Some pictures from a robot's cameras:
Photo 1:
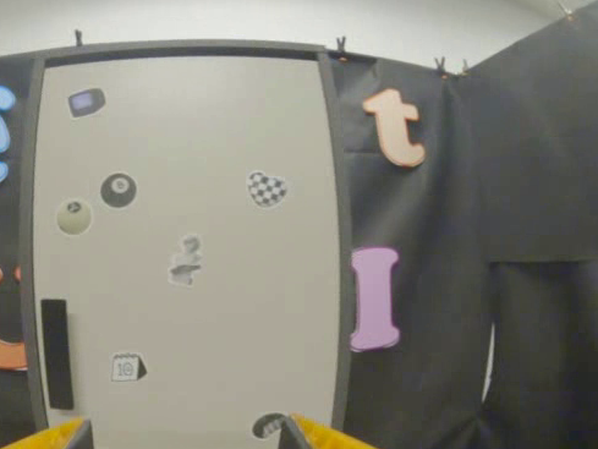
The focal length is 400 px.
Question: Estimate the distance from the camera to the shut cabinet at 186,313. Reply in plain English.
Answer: The shut cabinet at 186,313 sits about 421 mm away.

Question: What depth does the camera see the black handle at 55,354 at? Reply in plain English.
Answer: Approximately 360 mm.

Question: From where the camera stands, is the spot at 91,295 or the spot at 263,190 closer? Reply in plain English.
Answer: The nearer one is the spot at 91,295.

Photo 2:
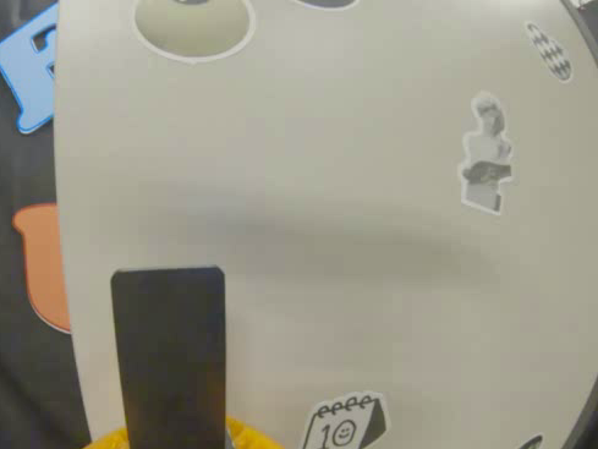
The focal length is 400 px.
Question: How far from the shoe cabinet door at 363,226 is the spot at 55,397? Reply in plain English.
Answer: It's about 833 mm.

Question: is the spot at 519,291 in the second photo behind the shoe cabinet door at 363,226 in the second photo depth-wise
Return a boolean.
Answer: true

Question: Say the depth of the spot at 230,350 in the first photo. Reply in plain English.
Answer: The depth is 429 mm.

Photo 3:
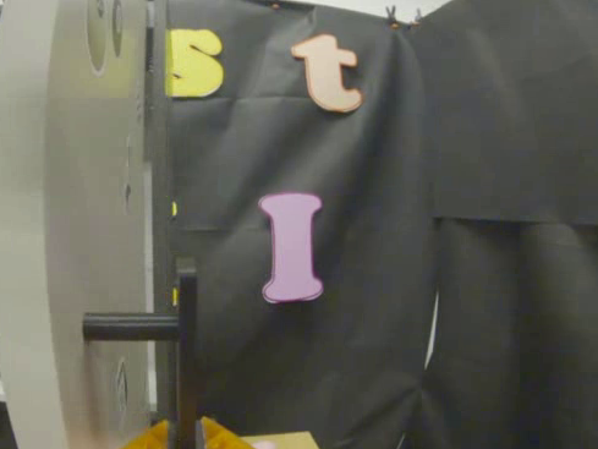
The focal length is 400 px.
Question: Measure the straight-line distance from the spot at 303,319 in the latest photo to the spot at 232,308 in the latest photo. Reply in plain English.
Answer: I'd say 202 mm.

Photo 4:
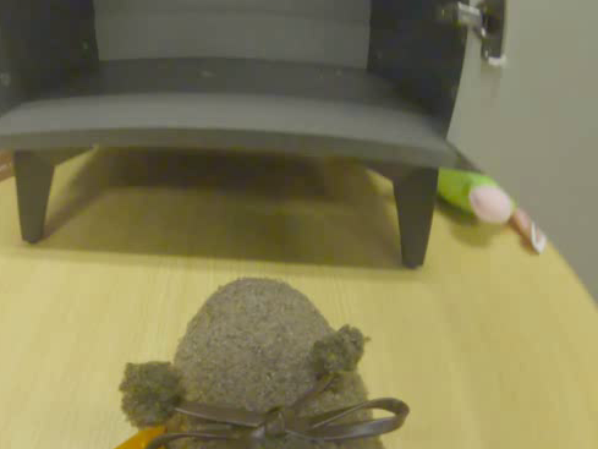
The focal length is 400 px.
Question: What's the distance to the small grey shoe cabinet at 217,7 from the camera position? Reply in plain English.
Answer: Looks like 403 mm.

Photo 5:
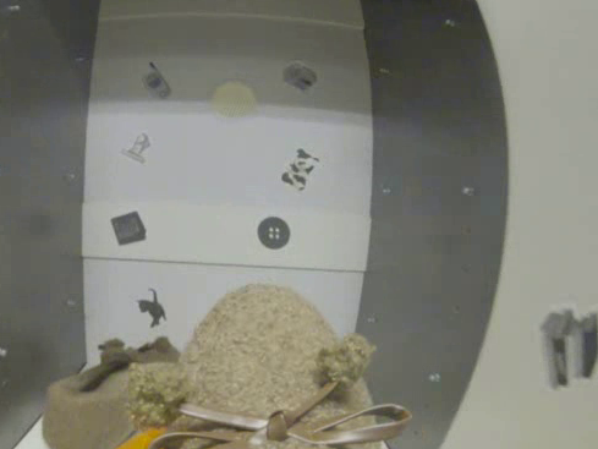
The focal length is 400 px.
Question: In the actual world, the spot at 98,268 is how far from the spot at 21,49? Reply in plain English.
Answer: Best guess: 314 mm.

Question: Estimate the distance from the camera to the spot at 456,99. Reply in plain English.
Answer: 298 mm from the camera.

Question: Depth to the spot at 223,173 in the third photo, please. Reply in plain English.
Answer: 964 mm.

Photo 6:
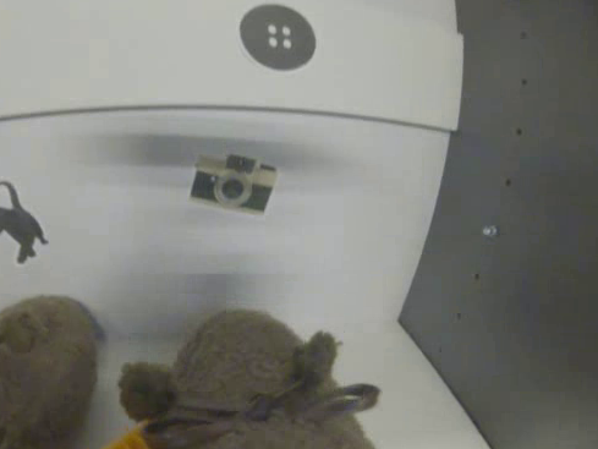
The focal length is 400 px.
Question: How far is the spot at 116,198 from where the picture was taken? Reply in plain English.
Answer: The depth is 198 mm.

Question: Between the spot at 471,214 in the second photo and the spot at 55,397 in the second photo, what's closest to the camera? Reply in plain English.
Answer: I'd say the spot at 471,214 in the second photo.

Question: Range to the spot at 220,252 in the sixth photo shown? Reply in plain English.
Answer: Depth: 233 mm.

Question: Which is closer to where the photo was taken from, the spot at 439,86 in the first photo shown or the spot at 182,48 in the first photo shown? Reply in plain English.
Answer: The spot at 182,48 in the first photo shown is closer to the camera.

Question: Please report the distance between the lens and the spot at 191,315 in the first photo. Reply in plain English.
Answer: It's about 423 mm away.

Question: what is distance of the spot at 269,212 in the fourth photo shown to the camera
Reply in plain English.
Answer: It's about 404 mm away.

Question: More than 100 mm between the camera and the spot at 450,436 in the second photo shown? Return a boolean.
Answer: true

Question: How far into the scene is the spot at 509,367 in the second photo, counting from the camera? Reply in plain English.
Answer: 210 mm from the camera.

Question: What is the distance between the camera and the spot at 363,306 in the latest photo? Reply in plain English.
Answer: Around 293 mm.

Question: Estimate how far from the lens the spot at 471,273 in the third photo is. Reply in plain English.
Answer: 1017 mm.

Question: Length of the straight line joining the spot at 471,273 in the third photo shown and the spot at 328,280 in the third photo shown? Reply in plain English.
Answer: Close to 401 mm.

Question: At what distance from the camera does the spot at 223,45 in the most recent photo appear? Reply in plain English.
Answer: The spot at 223,45 in the most recent photo sits about 186 mm away.

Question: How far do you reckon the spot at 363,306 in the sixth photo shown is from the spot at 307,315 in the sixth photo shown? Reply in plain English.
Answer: Around 45 mm, point to point.

